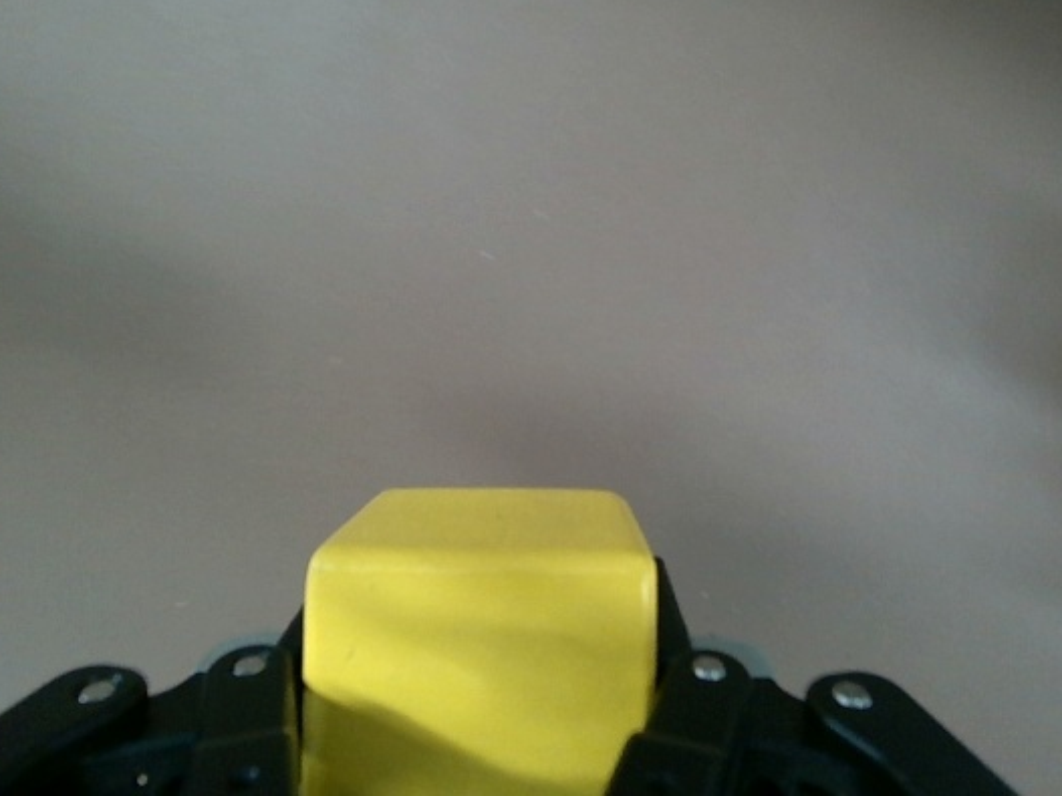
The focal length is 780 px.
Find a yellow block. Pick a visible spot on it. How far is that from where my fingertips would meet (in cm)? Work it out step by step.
Where the fingertips would meet: pixel (503, 599), depth ≈ 16.4 cm
Yellow block: pixel (480, 623), depth ≈ 10.7 cm
Forward = object depth - fingertip depth = 10.7 - 16.4 = -5.7 cm
Right of the fingertips ≈ 0.1 cm
Down from the fingertips ≈ -1.7 cm
Straight-line distance = sqrt(forward^2 + right^2 + down^2) = sqrt((-5.7)^2 + 0.1^2 + (-1.7)^2) = 5.9 cm
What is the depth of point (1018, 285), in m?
0.413
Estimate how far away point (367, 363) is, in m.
0.402
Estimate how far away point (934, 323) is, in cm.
41.4
